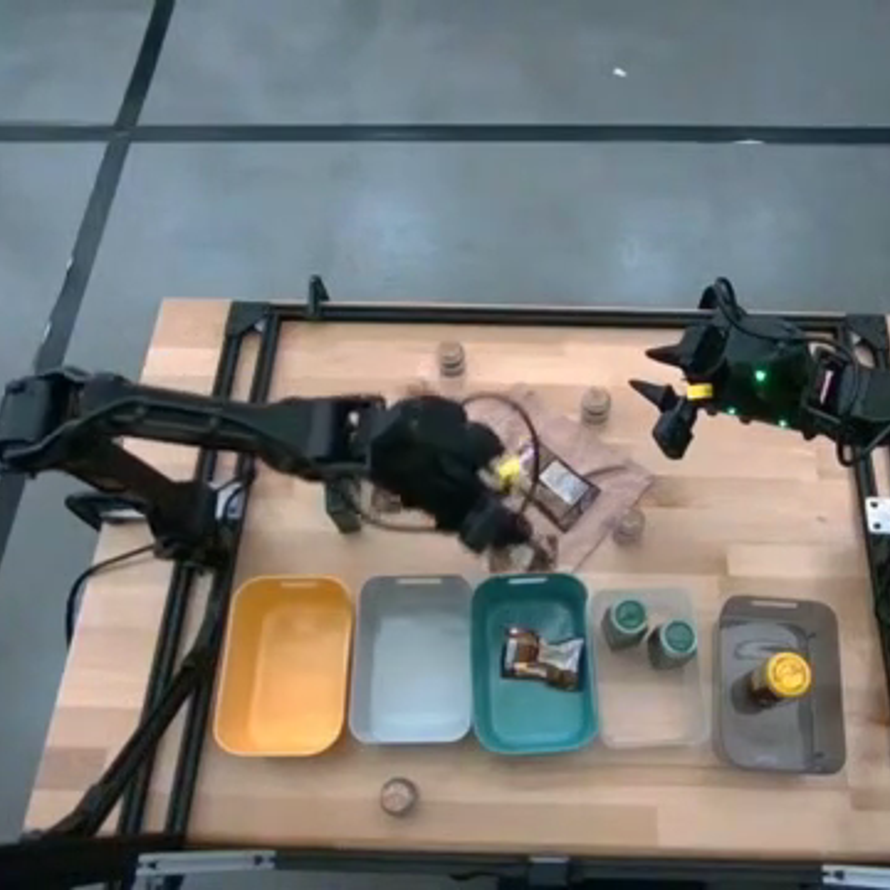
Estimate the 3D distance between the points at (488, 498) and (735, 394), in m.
0.279
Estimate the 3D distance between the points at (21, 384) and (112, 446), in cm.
11.3
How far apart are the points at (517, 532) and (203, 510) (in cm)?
37.4
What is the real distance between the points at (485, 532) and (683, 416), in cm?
25.1
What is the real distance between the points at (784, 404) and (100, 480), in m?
0.691
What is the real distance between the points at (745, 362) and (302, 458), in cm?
42.0
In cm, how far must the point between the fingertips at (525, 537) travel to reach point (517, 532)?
1.8
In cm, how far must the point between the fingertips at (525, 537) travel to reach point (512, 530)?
2.6
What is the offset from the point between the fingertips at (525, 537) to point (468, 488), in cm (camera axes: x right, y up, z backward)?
-5.7, 5.8, 6.3
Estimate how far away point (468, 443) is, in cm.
80.9
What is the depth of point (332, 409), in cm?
74.3
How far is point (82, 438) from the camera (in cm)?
68.2
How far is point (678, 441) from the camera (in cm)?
84.4
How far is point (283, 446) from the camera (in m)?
0.714
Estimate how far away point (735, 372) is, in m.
0.832
